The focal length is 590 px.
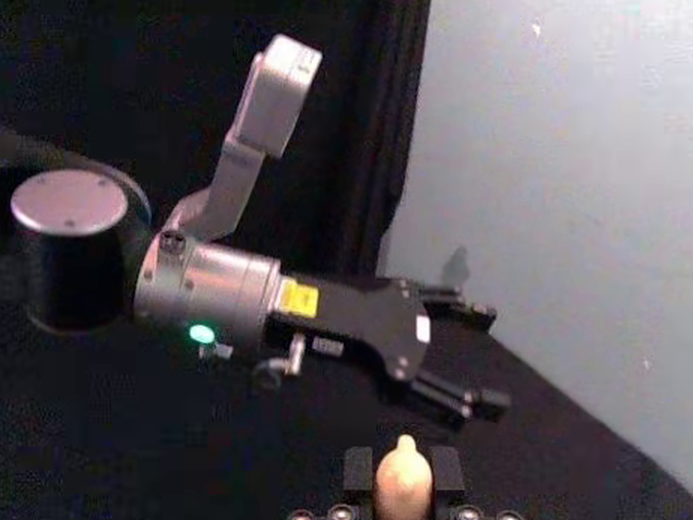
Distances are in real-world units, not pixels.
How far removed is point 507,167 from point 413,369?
1.552ft

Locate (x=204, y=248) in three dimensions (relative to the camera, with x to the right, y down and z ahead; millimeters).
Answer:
(-81, -7, 344)

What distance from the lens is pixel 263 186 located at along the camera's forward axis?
3.120ft

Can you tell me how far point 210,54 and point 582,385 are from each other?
0.666m

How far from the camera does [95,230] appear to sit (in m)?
0.319

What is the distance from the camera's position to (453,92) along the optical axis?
0.861 meters

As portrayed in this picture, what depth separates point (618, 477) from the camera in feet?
1.569

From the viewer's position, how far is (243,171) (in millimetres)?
291

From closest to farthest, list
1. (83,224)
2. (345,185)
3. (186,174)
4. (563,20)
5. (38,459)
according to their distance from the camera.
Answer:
1. (83,224)
2. (38,459)
3. (563,20)
4. (186,174)
5. (345,185)

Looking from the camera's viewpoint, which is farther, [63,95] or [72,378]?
[63,95]

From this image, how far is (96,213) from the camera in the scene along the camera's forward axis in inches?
12.89

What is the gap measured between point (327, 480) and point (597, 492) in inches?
8.62

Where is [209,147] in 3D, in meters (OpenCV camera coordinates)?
(-0.205, -0.169, 0.903)

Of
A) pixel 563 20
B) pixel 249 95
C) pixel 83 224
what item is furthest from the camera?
pixel 563 20

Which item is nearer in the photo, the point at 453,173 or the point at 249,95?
the point at 249,95

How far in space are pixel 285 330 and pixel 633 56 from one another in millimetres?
452

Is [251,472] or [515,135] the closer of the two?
[251,472]

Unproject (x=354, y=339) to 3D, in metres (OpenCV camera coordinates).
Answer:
(0.005, 0.046, 0.343)

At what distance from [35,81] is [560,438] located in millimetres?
765

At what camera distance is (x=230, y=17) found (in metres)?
0.859

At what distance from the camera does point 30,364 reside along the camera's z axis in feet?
1.666

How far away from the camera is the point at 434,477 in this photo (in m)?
0.145

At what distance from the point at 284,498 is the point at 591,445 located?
11.45 inches
